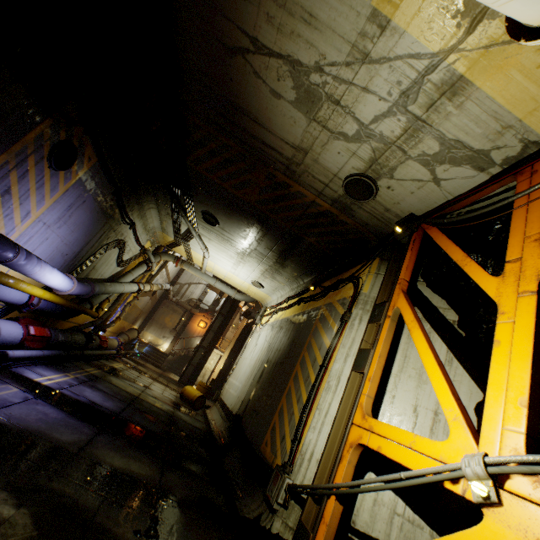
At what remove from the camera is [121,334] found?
1906 centimetres

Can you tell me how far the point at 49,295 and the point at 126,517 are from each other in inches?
251

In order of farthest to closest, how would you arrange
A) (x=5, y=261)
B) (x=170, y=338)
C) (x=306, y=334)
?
(x=170, y=338) → (x=306, y=334) → (x=5, y=261)

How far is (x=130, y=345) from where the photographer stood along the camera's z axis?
76.6 ft

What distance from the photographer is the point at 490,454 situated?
8.60 feet

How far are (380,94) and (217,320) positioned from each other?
67.1 ft

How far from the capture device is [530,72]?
355cm

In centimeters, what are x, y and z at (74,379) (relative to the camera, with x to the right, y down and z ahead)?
(-588, 329, 812)

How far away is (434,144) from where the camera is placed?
4.84 m

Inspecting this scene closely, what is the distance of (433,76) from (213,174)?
6.25 m

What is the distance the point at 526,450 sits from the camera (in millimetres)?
2416

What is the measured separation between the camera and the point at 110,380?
33.2ft

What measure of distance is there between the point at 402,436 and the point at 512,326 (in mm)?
1941

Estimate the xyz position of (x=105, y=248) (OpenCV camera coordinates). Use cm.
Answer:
(-688, -90, 1126)

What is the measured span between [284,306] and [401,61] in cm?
1017

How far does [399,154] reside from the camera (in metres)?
5.29

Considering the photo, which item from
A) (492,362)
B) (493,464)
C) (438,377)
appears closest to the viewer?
(493,464)

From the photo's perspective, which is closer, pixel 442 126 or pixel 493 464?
pixel 493 464

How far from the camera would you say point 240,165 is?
7.70m

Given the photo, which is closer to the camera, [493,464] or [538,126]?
[493,464]

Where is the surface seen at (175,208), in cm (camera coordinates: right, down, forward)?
(-419, -270, 1191)

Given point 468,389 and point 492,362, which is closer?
point 492,362

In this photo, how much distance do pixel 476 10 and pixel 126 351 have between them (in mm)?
22022
